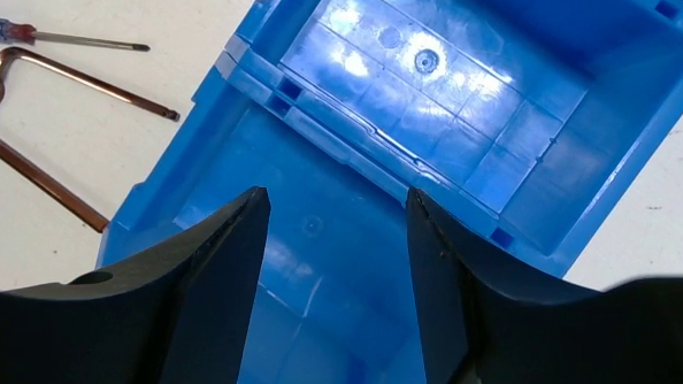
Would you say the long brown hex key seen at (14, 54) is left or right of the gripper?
Left!
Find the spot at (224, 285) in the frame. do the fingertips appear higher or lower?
In the frame, the fingertips appear higher than the spot at (224, 285).
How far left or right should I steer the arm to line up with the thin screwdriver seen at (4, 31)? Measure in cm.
Best guess: 27.8 cm left.
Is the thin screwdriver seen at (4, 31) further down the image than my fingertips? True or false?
False.
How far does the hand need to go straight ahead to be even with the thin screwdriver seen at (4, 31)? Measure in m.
Looks like 0.216 m.
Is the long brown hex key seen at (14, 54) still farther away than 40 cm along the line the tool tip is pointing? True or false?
false
